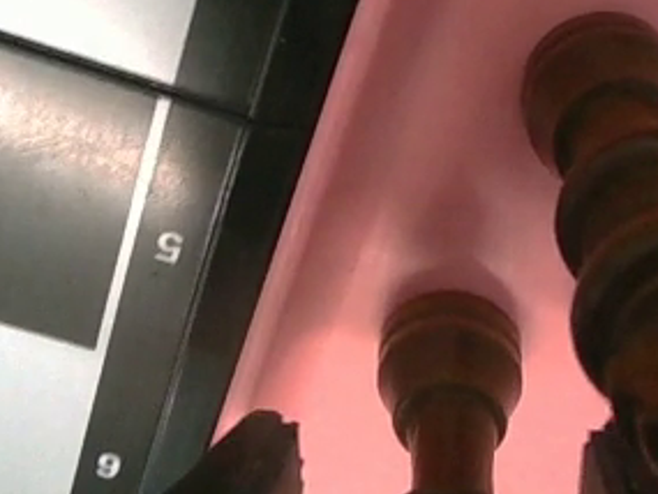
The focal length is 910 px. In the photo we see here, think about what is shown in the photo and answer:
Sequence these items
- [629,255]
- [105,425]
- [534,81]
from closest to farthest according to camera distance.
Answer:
[629,255]
[534,81]
[105,425]

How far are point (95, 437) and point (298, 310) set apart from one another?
0.027 metres

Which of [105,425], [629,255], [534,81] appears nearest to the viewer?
[629,255]

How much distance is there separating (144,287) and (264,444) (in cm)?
2.3

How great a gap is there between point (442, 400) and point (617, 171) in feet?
0.133

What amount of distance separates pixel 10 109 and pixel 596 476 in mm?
68

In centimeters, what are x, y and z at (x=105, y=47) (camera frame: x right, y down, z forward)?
(-2.1, -1.9, 8.5)

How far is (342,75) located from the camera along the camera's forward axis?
85 mm

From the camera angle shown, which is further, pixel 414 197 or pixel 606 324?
pixel 414 197

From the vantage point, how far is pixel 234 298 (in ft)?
0.325

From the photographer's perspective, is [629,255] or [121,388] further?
[121,388]

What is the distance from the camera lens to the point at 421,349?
10.4cm

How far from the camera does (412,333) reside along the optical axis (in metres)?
0.107

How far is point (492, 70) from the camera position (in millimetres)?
95

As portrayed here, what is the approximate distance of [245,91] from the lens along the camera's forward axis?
0.086 meters

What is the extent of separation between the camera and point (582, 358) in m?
0.058

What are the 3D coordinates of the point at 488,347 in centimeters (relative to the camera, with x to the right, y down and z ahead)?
(1.8, 1.1, 10.4)

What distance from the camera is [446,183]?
0.102 metres

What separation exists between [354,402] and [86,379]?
1.33 inches

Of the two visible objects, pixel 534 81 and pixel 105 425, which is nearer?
pixel 534 81

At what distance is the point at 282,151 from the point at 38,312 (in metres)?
0.033

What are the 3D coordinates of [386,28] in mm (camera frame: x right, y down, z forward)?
(6, -23, 93)

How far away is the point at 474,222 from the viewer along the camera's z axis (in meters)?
0.105
